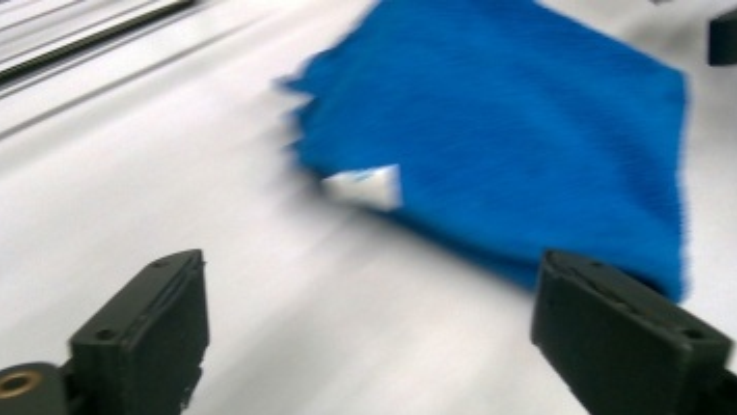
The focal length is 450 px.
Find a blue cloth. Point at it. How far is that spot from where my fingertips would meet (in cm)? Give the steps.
Where the fingertips would meet: pixel (360, 279), depth ≈ 11.4 cm
Blue cloth: pixel (476, 92), depth ≈ 19.9 cm
Forward = object depth − fingertip depth = 19.9 − 11.4 = 8.5 cm
Right of the fingertips ≈ 5.9 cm
Down from the fingertips ≈ -7.7 cm
Distance = √(forward² + right² + down²) = √(8.5² + 5.9² + (-7.7)²) = 12.9 cm
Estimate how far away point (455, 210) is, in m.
0.168
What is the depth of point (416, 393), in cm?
14.6
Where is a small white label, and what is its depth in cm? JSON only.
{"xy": [366, 187], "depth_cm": 16.2}
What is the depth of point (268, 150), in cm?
18.6
